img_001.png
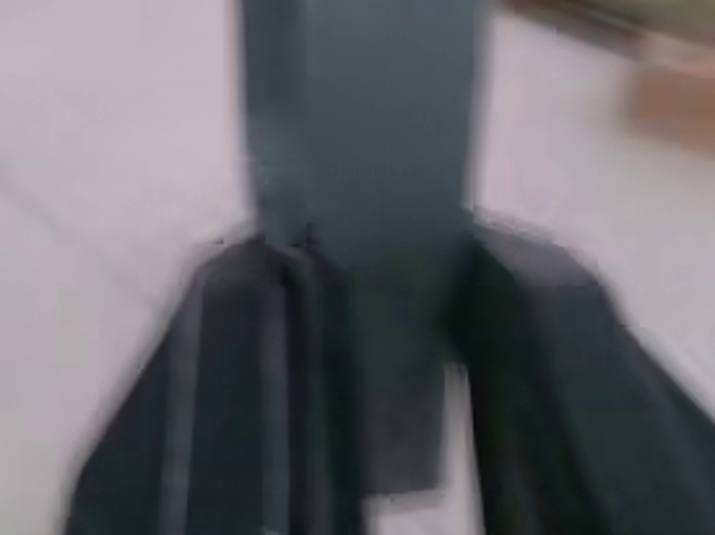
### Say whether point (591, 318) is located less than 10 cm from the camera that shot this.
yes

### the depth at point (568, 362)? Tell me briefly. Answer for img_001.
I'd say 7.3 cm.

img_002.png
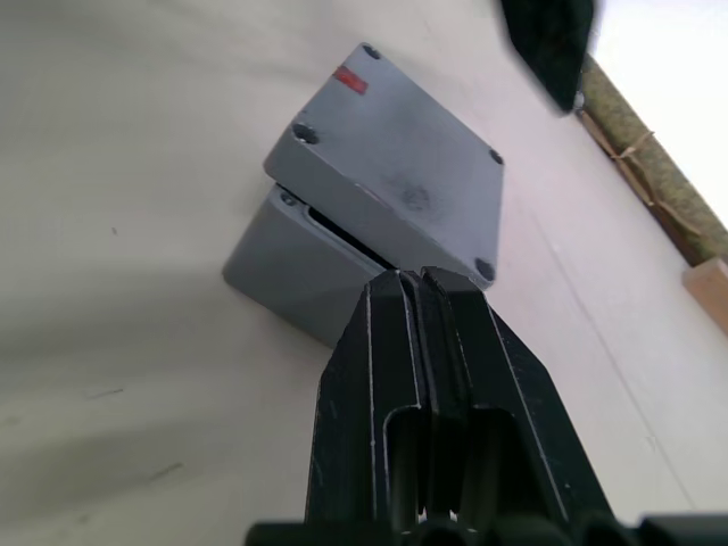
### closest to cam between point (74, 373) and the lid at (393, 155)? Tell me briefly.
Point (74, 373) is nearer.

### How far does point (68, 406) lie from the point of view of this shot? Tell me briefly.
It's 8.6 cm away.

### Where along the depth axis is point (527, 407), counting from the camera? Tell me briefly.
About 6.1 cm.

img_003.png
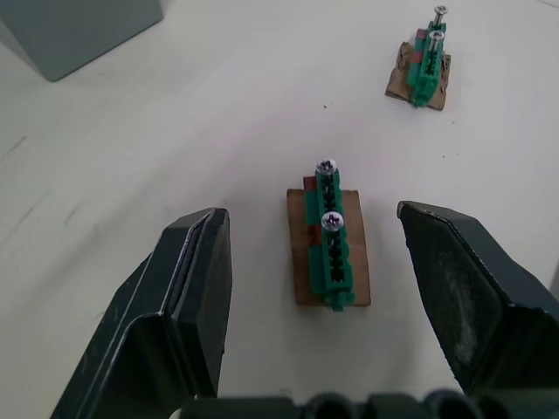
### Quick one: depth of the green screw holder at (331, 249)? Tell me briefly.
Estimated at 10.3 cm.

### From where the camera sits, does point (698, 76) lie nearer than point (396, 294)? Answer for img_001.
no

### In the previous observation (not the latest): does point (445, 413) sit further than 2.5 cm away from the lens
yes

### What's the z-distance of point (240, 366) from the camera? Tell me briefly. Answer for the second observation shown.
It's roughly 11.4 cm from the lens.

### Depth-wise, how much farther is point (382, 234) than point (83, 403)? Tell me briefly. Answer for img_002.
Something like 3.0 cm.

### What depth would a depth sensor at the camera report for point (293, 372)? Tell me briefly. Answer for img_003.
9.5 cm.

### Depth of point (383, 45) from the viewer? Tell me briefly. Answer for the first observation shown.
7.9 cm.

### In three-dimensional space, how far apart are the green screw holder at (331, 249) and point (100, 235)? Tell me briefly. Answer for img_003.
My estimate is 7.7 cm.

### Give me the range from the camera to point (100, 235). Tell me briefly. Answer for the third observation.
11.6 cm.

